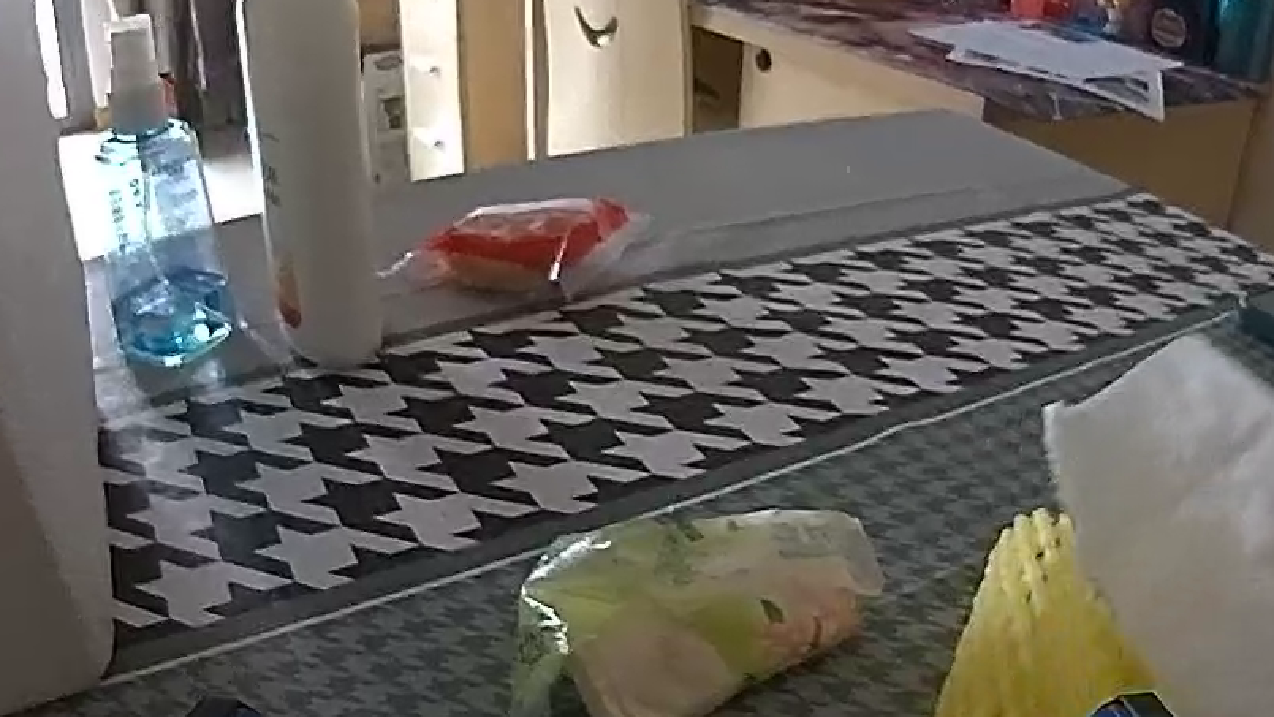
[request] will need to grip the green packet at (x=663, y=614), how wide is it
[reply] 4.5 cm
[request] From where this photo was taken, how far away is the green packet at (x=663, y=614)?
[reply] 20.3 cm
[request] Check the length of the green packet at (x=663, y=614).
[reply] 7.9 cm
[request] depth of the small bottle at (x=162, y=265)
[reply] 31.2 cm
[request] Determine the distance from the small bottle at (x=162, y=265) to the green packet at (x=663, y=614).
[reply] 23.2 cm
